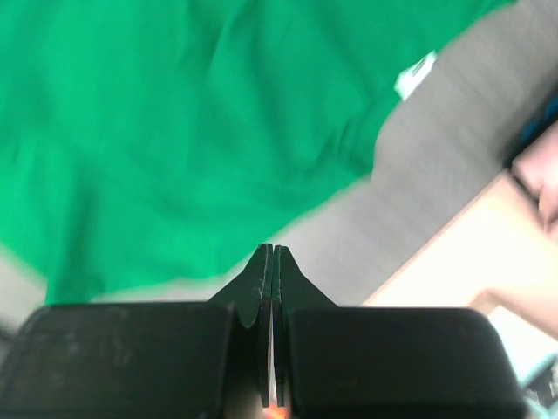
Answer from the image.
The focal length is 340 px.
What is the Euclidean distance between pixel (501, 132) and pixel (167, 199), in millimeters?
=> 267 millimeters.
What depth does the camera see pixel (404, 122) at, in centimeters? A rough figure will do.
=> 26 centimeters.
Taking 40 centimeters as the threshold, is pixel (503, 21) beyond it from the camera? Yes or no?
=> No.
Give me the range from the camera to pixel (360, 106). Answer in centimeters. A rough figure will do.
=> 24 centimeters.
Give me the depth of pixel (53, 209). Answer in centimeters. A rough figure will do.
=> 26 centimeters.
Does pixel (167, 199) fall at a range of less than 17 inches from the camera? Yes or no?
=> Yes.
